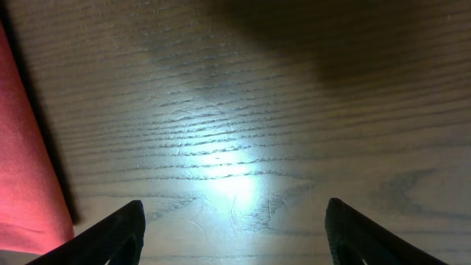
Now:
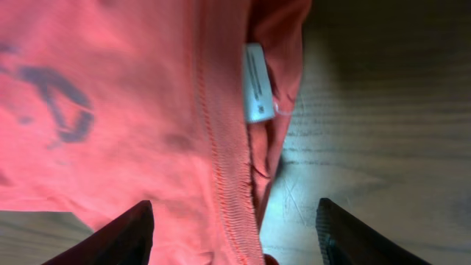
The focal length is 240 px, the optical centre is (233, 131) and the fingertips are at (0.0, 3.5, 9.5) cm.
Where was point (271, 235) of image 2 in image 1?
[224, 246]
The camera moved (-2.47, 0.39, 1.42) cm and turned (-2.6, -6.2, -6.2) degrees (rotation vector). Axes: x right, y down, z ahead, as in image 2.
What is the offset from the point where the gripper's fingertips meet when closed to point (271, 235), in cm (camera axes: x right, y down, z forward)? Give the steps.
In image 1: (224, 246)
Lens distortion: small
Corrected for the turn = (224, 246) rotated by (2.6, 6.2, 6.2) degrees = (238, 233)
Shift in x = 238 - 271 = -33 px
Pixels from centre = 238 - 233 = 5 px
Depth = (focal length * move right - pixels from centre * move ahead) / shift = (240 * (-2.47) - 5 * 1.42) / (-33) = (-592.8 - 7.1) / (-33) = -599.9 / (-33) = 18.2 cm
Right of the camera = (x - centre x) * depth / focal length = (271 - 233) * 18.2 / 240 = 2.9 cm
Down from the camera = (y - centre y) * depth / focal length = (235 - 131) * 18.2 / 240 = 7.9 cm
From the fingertips = (right, down, depth) - fingertips = (2.9, 7.9, 18.2) - (0.0, 3.5, 9.5) = (2.9, 4.4, 8.7) cm
If I closed now, would that point be between the fingertips? no
